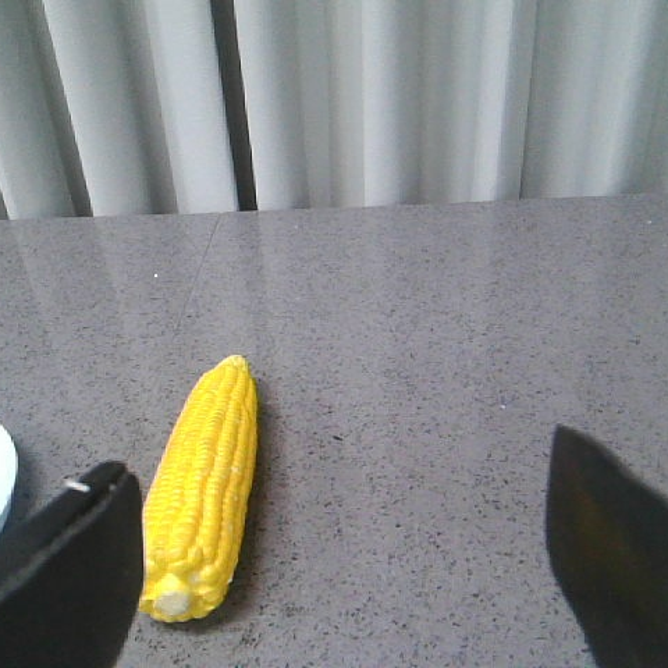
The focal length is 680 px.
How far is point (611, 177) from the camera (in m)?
0.69
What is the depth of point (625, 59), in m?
0.64
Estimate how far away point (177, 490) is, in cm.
31.0
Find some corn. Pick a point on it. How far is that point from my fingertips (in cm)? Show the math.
Where the fingertips would meet: at (352, 506), depth: about 11.7 cm
Corn: at (195, 504), depth: about 30.4 cm
Forward = object depth - fingertip depth = 30.4 - 11.7 = 18.7 cm
Right of the fingertips: about -6.5 cm
Down from the fingertips: about 5.0 cm
Straight-line distance = sqrt(forward^2 + right^2 + down^2) = sqrt(18.7^2 + (-6.5)^2 + 5.0^2) = 20.4 cm
